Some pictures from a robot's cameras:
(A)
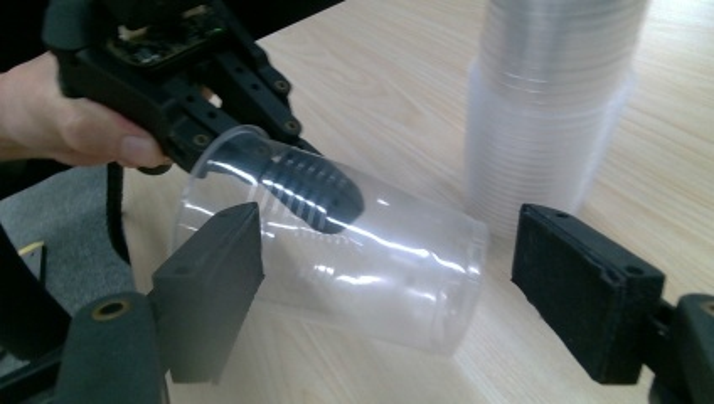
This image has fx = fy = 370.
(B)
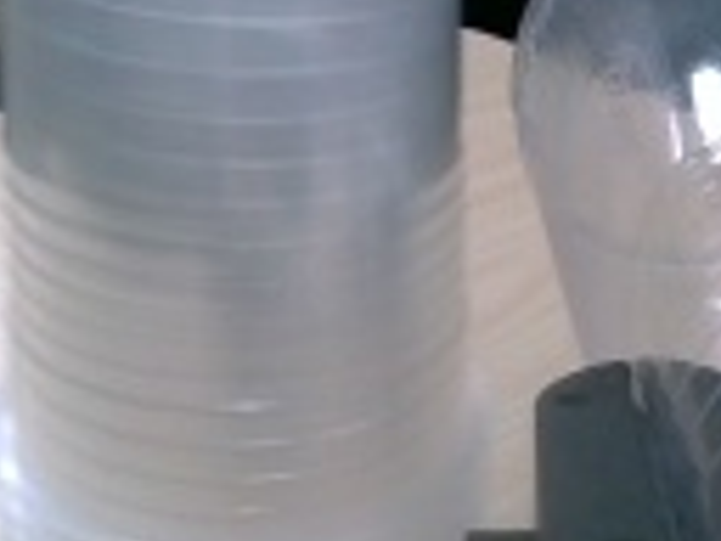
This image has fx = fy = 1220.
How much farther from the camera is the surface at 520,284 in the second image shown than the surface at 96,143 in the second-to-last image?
10.5 inches
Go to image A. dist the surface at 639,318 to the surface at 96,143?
7.0 inches
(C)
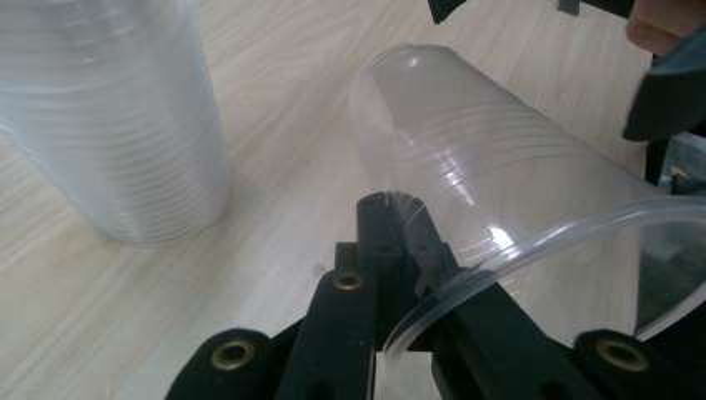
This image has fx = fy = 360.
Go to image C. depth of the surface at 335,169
8.2 inches
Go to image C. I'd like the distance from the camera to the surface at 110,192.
5.3 inches
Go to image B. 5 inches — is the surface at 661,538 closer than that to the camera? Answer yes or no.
yes
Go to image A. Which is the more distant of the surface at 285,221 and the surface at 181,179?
the surface at 181,179
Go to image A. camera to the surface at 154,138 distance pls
5.7 inches
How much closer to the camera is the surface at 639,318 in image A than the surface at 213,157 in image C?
3.4 inches
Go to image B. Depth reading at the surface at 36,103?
5.7 inches
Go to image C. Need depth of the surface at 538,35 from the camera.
12.8 inches
